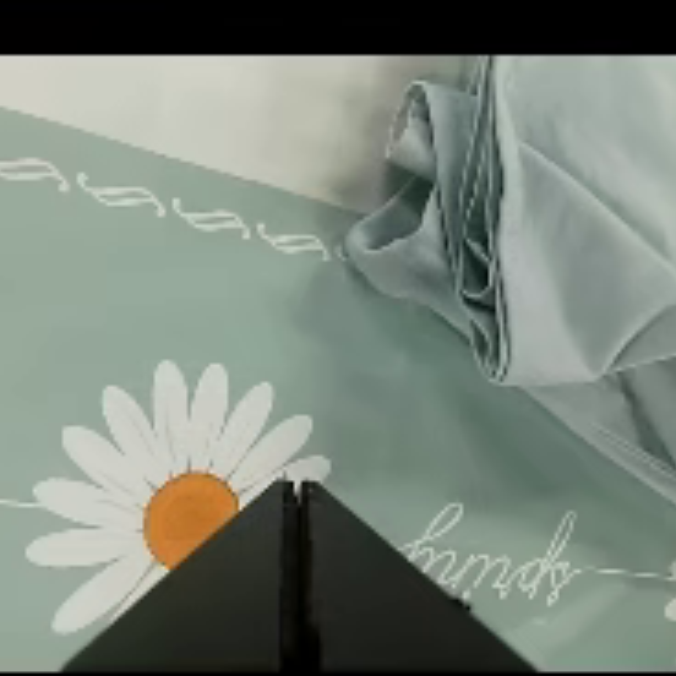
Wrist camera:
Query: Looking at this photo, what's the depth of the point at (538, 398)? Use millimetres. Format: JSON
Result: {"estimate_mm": 404}
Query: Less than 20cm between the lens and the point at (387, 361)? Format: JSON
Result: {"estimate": false}
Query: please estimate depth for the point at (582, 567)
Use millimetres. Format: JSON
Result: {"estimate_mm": 417}
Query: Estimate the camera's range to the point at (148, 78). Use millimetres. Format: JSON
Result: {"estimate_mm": 325}
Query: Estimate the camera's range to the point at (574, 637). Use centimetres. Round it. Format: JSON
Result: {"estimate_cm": 42}
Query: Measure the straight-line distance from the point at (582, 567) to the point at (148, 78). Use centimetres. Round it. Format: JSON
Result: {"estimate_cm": 29}
